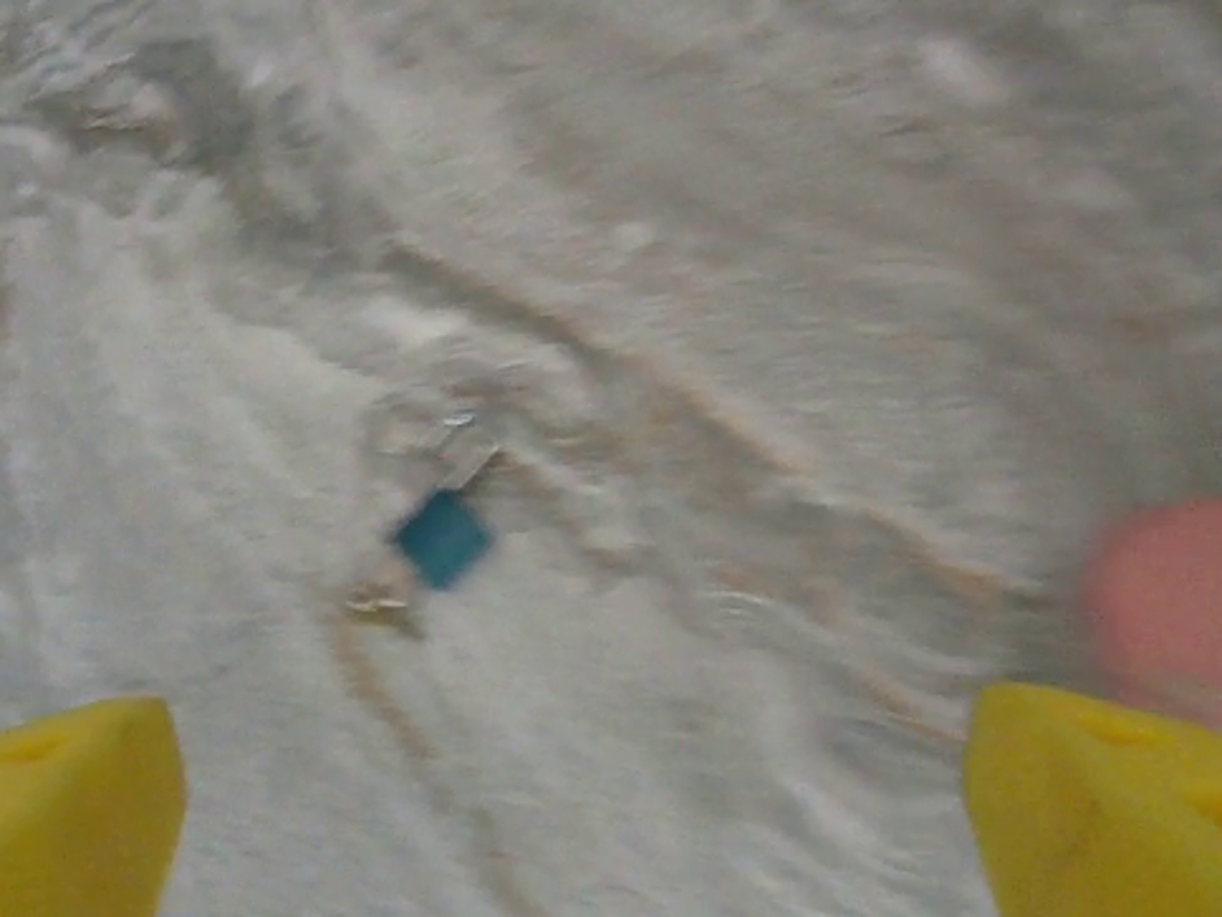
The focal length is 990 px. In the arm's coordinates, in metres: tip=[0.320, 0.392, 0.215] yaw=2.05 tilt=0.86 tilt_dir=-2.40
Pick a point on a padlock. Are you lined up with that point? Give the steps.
Padlock: pixel (443, 534)
Spot straight below the gripper: (777, 752)
Gap right in the picture ≈ -0.096 m
Gap up in the picture ≈ 0.065 m
Picture right, in the arm's axes = (cos(yaw), sin(yaw)) = (cos(2.05), sin(2.05)) = (-0.461, 0.887)
Picture up, in the arm's axes = (-sin(yaw), cos(yaw)) = (-0.887, -0.461)
Move = gap right × picture right + gap up × picture up = -0.096 × (-0.461, 0.887) + 0.065 × (-0.887, -0.461) = (-0.013, -0.115) m
Target = tip + move = (0.320, 0.392) + (-0.013, -0.115) = (0.307, 0.277) m
Length of the move = √((-0.013)² + (-0.115)²) = 0.116 m
Lined up (within 0.02 m)? 0.116 ≥ 0.02, so no
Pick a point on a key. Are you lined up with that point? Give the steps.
Key: pixel (379, 607)
Spot straight below the gripper: (777, 752)
Gap right in the picture ≈ -0.120 m
Gap up in the picture ≈ 0.045 m
Picture right, in the arm's axes = (cos(yaw), sin(yaw)) = (cos(2.05), sin(2.05)) = (-0.461, 0.887)
Picture up, in the arm's axes = (-sin(yaw), cos(yaw)) = (-0.887, -0.461)
Move = gap right × picture right + gap up × picture up = -0.120 × (-0.461, 0.887) + 0.045 × (-0.887, -0.461) = (0.015, -0.127) m
Target = tip + move = (0.320, 0.392) + (0.015, -0.127) = (0.335, 0.265) m
Length of the move = √(0.015² + (-0.127)²) = 0.128 m
Lined up (within 0.02 m)? 0.128 ≥ 0.02, so no
